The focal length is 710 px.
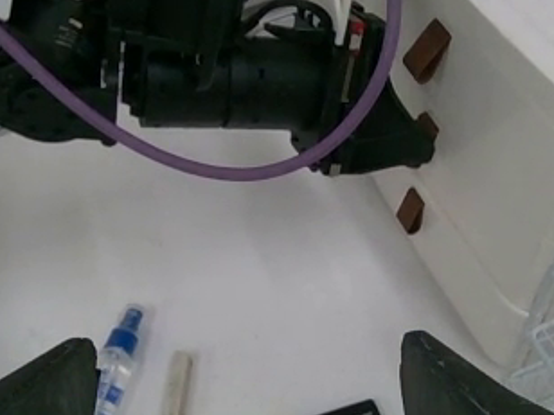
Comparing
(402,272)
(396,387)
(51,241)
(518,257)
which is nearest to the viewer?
(518,257)

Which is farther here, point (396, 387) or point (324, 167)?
point (396, 387)

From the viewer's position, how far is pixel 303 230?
0.618 m

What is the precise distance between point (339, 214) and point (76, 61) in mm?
301

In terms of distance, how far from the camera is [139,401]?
20.82 inches

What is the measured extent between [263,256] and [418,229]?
0.132 meters

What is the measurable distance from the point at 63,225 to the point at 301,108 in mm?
310

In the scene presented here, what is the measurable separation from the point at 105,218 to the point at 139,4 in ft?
1.040

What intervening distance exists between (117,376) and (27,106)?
236mm

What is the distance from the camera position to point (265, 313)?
0.568 metres

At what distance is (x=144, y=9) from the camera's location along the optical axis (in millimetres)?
365

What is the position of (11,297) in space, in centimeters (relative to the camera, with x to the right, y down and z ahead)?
(-22.7, 7.7, 60.1)

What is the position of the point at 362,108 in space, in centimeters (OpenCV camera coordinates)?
(4.7, -5.4, 39.9)

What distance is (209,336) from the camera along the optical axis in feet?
1.835

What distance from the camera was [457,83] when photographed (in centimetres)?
43.2

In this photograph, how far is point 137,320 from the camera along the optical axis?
557 millimetres

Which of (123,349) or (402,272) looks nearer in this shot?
(123,349)

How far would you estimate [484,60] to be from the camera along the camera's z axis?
0.394 m

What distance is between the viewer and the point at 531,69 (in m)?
0.355

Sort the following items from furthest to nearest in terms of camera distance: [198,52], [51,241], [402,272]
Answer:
[51,241] > [402,272] > [198,52]

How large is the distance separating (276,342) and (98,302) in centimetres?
15.5

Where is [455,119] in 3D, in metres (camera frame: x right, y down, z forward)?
(0.112, -0.054, 0.450)
